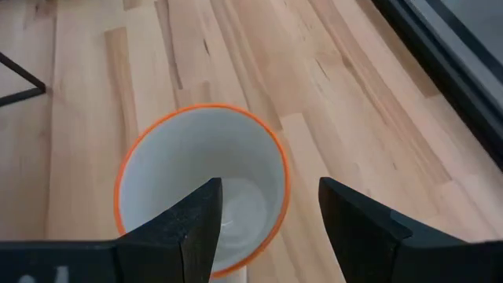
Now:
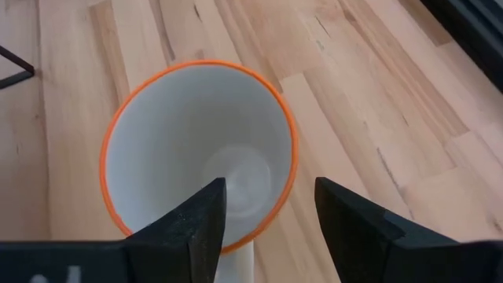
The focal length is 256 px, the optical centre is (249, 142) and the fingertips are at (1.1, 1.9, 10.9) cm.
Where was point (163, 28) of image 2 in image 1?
[172, 57]
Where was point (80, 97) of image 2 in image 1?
[88, 118]
